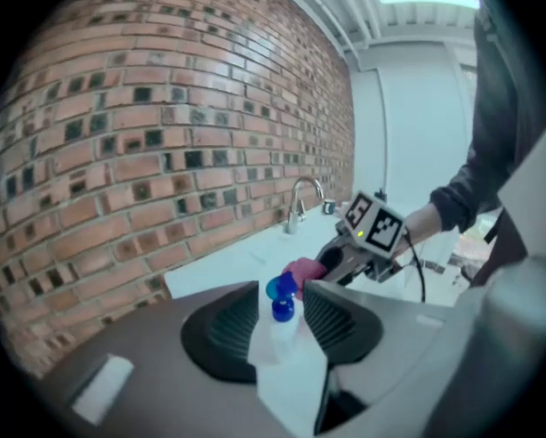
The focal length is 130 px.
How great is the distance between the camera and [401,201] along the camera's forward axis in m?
1.142

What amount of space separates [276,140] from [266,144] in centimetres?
6.2

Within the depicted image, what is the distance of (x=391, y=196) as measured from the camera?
1206 mm

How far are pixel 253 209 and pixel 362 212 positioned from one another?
39.2 cm

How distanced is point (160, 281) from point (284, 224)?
0.523 m

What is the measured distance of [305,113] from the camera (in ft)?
1.964

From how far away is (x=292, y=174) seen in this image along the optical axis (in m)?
0.623

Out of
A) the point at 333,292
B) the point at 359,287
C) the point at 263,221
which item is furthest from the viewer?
the point at 263,221

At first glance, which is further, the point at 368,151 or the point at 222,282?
the point at 368,151

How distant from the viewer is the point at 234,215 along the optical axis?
1.477 ft

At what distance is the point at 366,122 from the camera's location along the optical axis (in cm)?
115.5

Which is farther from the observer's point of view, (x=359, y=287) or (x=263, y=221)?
(x=263, y=221)

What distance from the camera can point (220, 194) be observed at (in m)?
0.399

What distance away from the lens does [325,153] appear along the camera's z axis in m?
0.823

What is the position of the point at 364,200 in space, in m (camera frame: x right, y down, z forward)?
(0.134, -0.027, 0.173)

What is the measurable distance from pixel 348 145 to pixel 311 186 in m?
0.856

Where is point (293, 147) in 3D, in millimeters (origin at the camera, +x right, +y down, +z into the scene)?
(98, -342, 590)
